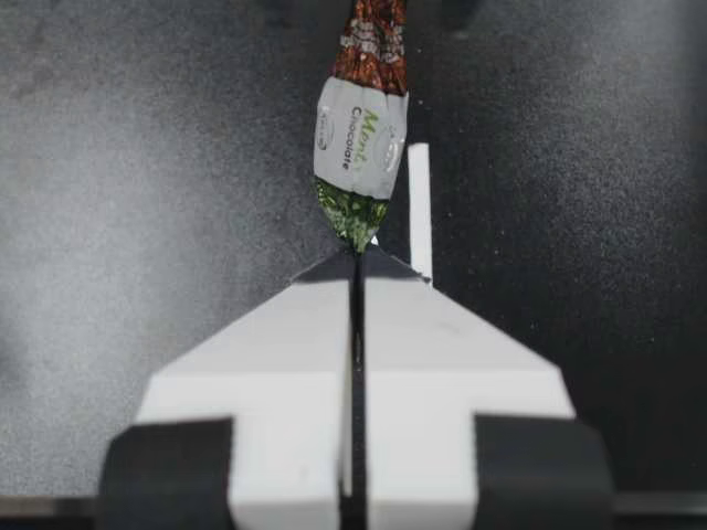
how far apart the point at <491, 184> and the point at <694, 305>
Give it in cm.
10.2 cm
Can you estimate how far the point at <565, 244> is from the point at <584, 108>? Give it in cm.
6.5 cm
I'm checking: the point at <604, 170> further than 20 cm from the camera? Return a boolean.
true
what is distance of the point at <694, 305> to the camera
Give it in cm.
30.4 cm
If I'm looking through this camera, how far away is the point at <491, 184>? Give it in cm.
31.9 cm
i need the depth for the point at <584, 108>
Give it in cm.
32.2 cm
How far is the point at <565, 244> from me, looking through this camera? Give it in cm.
31.2 cm
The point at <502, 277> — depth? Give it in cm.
31.1 cm
